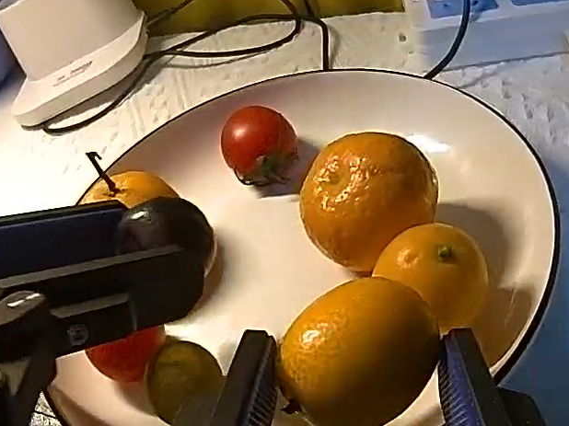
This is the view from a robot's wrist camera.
Prompt: If a waterline drawn on the image rose steadily from its bottom edge, which of the smaller orange fruit near [430, 270] or the mandarin near [365, 199] would it reach last?
Options: the smaller orange fruit | the mandarin
Response: the mandarin

Prompt: After rotating the image a quarter turn to the left, would the mandarin near [365, 199] sit below or above the red tomato near [259, 138]?
Options: above | below
Response: above

Prompt: With view-space z negative in front of the camera, would the smaller orange fruit near [430, 270] or the red tomato near [259, 138] have a z of smaller magnitude? Answer the red tomato near [259, 138] or the smaller orange fruit near [430, 270].
Options: the red tomato | the smaller orange fruit
Response: the smaller orange fruit

Prompt: Horizontally speaking, is the red tomato near [259, 138] between the smaller orange fruit near [430, 270] and the right edge of the image?
Options: no | yes
Response: no

Prompt: In 'the smaller orange fruit near [430, 270] is ___ the camera than the red tomato near [259, 138]', which phrase, closer to or farther from, would make the sentence right?
Options: closer to | farther from
Response: closer to

Prompt: Suppose the image is mirrored top-to-bottom; is the mandarin near [365, 199] then positioned lower in it than the smaller orange fruit near [430, 270]?
Options: yes | no
Response: yes

